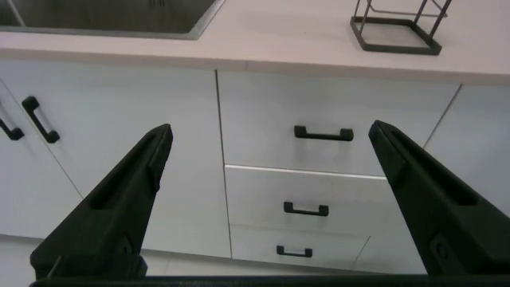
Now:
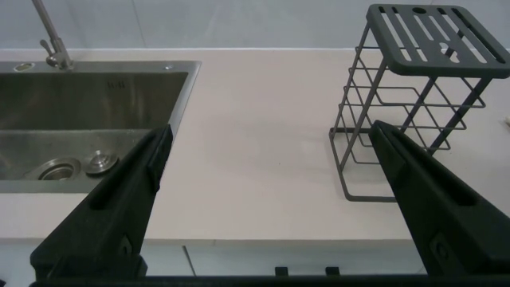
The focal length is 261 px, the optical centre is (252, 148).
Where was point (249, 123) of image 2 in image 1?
[275, 15]
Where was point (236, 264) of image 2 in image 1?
[260, 108]
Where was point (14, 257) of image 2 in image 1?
[72, 88]
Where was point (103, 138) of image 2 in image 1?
hidden
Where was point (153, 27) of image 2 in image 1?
out of view
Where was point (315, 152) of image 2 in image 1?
[335, 28]
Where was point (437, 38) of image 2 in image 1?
out of view
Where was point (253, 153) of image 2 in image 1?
[279, 26]
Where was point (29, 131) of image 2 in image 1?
hidden
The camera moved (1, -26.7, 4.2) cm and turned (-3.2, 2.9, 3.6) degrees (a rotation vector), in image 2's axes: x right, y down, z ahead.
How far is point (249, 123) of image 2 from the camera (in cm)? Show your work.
In image 1: (275, 15)
Lens distortion: small
With the camera's turn undone = (275, 15) rotated by (3.2, -2.9, -3.6) degrees = (253, -4)
Shift in y = -4 - 123 = -127 px
Pixels from centre = -4 - 148 = -152 px
Depth = (focal length * move down - pixels from centre * move ahead) / shift = (261 * (-26.7) - (-152) * 4.2) / (-127) = (-6968.7 - (-638.4)) / (-127) = -6330.3 / (-127) = 49.8 cm
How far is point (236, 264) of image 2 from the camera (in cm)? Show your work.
In image 1: (260, 108)
Lens distortion: small
With the camera's turn undone = (260, 108) rotated by (3.2, -2.9, -3.6) degrees = (244, 93)
Shift in y = 93 - 264 = -171 px
Pixels from centre = 93 - 148 = -55 px
Depth = (focal length * move down - pixels from centre * move ahead) / shift = (261 * (-26.7) - (-55) * 4.2) / (-171) = (-6968.7 - (-231)) / (-171) = -6737.7 / (-171) = 39.4 cm
